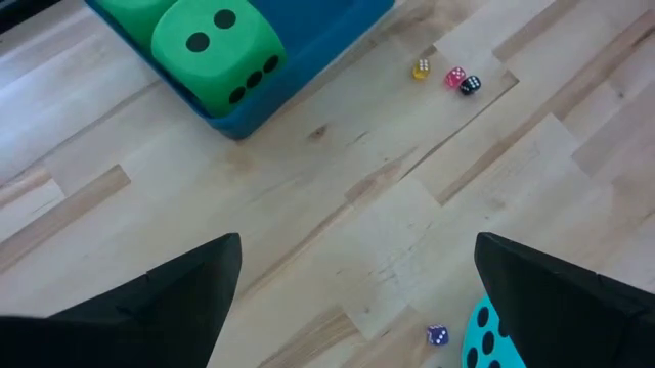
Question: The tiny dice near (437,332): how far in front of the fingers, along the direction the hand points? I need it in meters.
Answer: 0.122 meters.

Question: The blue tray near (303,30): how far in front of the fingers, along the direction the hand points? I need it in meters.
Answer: 0.279 meters.

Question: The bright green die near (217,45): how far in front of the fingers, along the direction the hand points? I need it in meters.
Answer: 0.168 meters.

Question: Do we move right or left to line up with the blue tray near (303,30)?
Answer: Left, that's it.

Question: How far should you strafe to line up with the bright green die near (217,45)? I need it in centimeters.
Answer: For the bright green die near (217,45): 9.4 centimeters to the left.

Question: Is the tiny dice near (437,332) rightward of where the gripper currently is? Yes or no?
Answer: Yes

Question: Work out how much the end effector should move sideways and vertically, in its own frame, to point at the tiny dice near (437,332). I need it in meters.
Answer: The in-plane displacement from the gripper axis to the tiny dice near (437,332) amounts to 0.079 meters to the right and 0.154 meters down.

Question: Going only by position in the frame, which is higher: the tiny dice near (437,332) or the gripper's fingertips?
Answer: The gripper's fingertips are higher in the frame.

